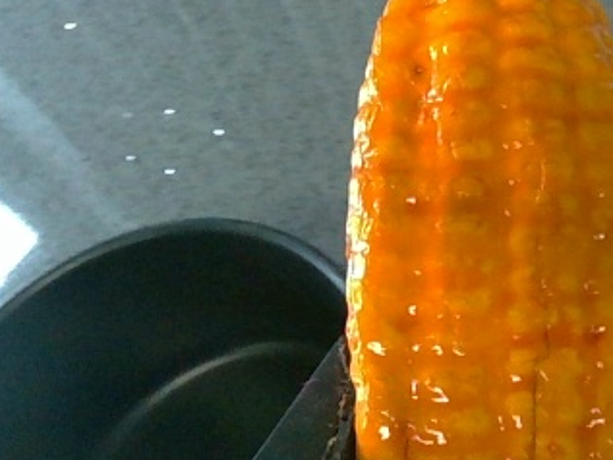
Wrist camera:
**Question:** Check if point (171, 426) is closer to camera than point (608, 215).
**Answer:** no

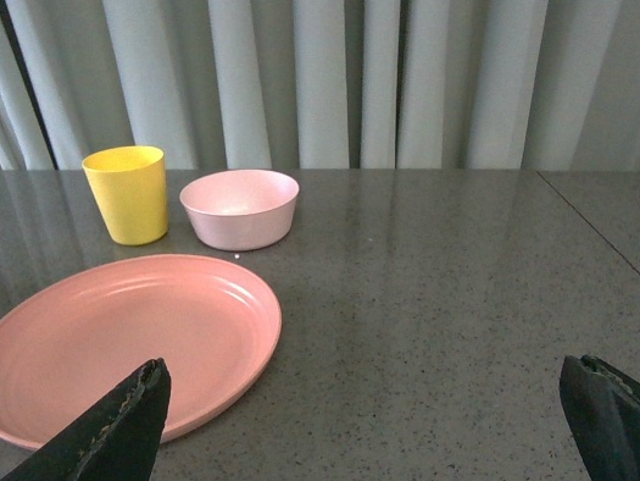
**Question:** Check if point (215, 410) is closer to camera than point (571, 291).
**Answer:** yes

